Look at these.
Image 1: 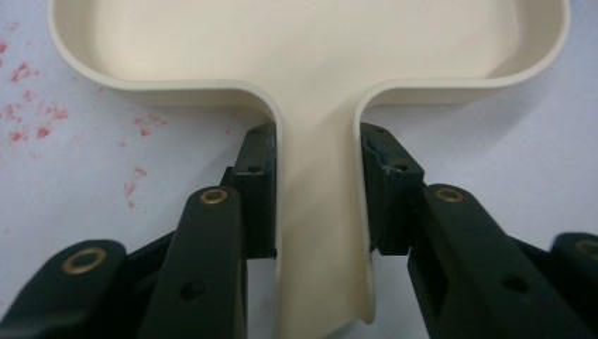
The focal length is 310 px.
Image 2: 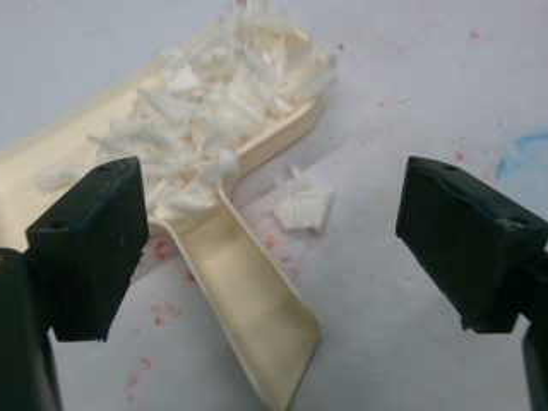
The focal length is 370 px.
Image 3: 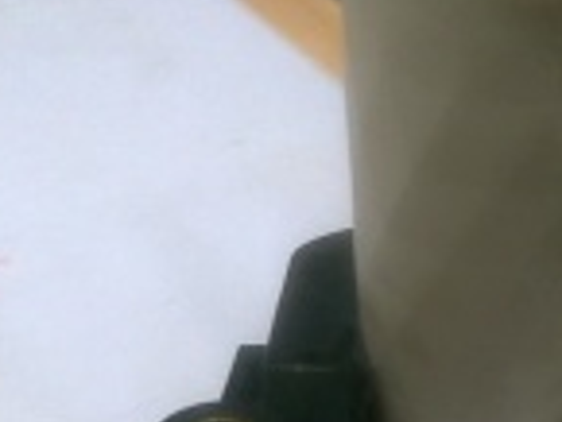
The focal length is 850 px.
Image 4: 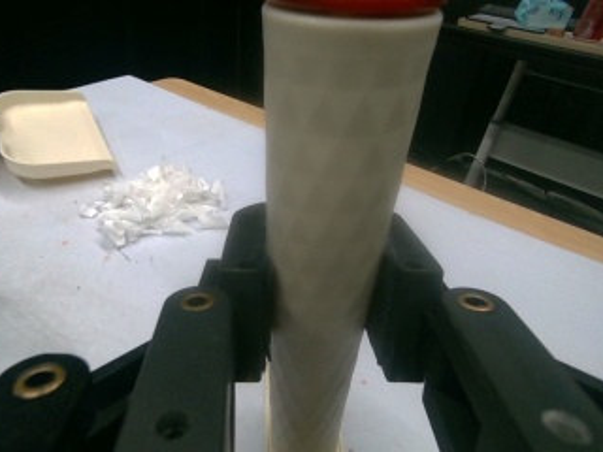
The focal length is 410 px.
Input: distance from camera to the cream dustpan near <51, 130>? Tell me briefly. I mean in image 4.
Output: Close to 49.6 centimeters.
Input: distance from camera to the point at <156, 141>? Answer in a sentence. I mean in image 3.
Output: I'd say 38.6 centimeters.
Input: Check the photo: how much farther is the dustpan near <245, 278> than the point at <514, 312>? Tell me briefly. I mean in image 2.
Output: By about 8.1 centimeters.
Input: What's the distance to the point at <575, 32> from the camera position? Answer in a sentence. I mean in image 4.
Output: That's 106.3 centimeters.
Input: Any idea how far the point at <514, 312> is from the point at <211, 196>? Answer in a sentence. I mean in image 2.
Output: It's about 10.9 centimeters.
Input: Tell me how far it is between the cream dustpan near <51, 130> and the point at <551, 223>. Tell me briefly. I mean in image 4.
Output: Around 61.4 centimeters.
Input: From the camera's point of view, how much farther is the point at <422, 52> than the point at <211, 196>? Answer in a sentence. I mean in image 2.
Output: I'd say 3.7 centimeters.
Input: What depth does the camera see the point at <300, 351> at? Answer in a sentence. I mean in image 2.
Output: I'd estimate 13.1 centimeters.
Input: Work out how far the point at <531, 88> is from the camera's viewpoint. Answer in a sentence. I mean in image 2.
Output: It's about 16.8 centimeters away.
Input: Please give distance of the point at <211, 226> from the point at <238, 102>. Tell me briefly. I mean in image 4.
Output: approx 37.8 centimeters
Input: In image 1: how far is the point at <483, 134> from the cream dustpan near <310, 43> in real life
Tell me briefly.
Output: 7.6 centimeters or so.
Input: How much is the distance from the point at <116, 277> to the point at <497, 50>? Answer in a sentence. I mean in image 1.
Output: My estimate is 14.0 centimeters.
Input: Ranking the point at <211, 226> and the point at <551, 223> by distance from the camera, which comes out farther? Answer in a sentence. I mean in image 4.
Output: The point at <551, 223> is deeper.
